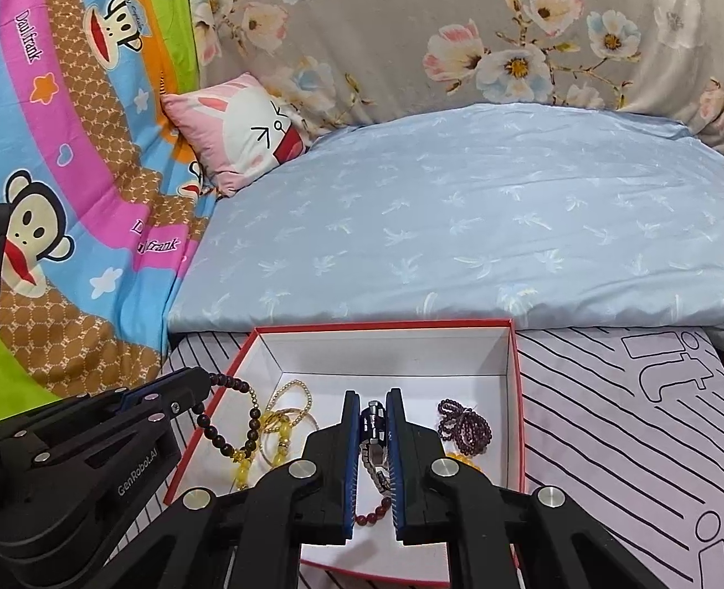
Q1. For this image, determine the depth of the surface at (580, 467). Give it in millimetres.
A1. 185 mm

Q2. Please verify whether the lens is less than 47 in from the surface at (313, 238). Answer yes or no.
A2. yes

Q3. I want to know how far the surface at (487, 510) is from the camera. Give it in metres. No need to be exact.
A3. 0.06 m

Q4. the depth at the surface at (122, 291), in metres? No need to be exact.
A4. 0.45 m

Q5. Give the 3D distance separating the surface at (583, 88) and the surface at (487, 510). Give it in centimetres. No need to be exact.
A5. 109 cm

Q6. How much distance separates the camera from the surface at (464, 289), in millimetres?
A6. 320 mm

